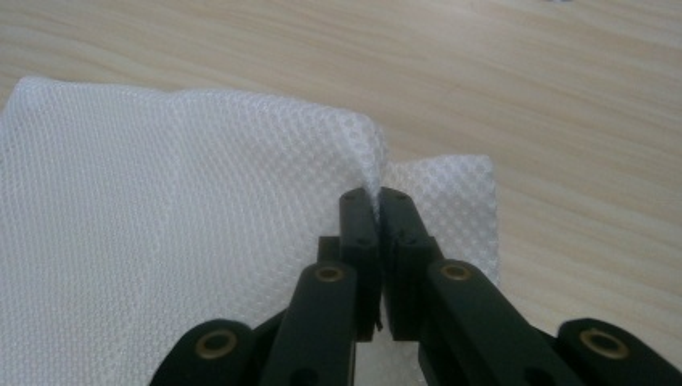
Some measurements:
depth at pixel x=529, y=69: 19 cm
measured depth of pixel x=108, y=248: 18 cm
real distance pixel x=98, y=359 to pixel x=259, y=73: 17 cm
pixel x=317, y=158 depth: 15 cm
